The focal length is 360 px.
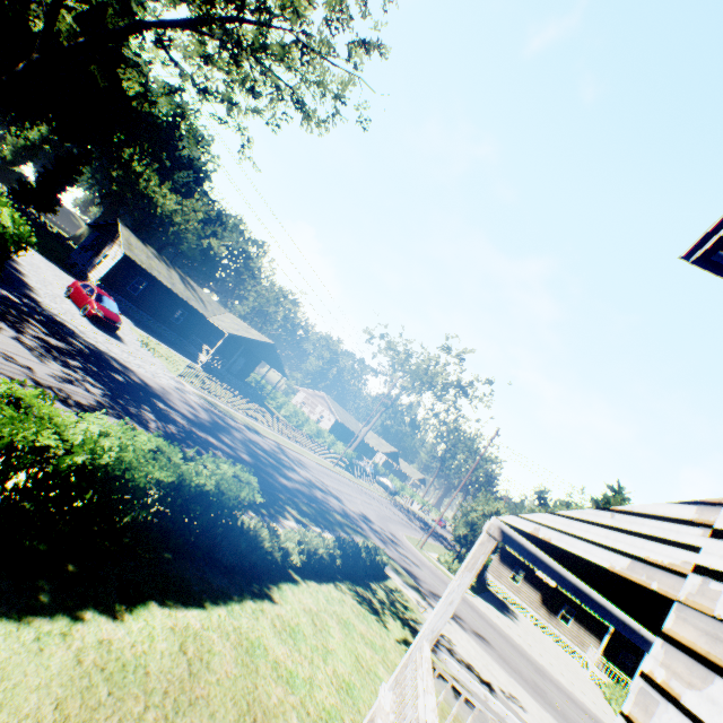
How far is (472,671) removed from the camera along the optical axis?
42.2 feet

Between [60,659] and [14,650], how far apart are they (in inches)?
19.0

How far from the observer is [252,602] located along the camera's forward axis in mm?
7617

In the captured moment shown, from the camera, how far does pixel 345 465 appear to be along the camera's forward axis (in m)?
43.6

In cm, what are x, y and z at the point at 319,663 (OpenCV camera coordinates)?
(-86, 612, 732)

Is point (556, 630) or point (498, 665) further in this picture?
point (556, 630)

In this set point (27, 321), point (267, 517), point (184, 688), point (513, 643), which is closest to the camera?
point (184, 688)

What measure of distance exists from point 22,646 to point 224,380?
3694cm

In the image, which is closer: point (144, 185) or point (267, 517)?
point (267, 517)

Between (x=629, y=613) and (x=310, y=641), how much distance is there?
609cm

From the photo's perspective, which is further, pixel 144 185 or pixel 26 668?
pixel 144 185

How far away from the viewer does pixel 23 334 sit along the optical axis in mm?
12055

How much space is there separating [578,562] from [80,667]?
19.1ft

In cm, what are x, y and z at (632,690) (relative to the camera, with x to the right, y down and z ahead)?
(155, 189, 208)

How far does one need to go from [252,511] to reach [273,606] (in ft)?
13.6

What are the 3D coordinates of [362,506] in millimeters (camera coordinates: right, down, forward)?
(44, 11376, 28328)

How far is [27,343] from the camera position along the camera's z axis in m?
11.6

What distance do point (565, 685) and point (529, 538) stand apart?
79.1 ft

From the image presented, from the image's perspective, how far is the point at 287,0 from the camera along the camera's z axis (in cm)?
1498

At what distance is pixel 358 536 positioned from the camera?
61.3 feet

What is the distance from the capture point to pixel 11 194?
185ft

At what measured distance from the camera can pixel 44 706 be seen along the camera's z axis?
3.68 m

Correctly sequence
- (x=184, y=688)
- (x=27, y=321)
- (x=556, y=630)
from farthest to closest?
(x=556, y=630) → (x=27, y=321) → (x=184, y=688)
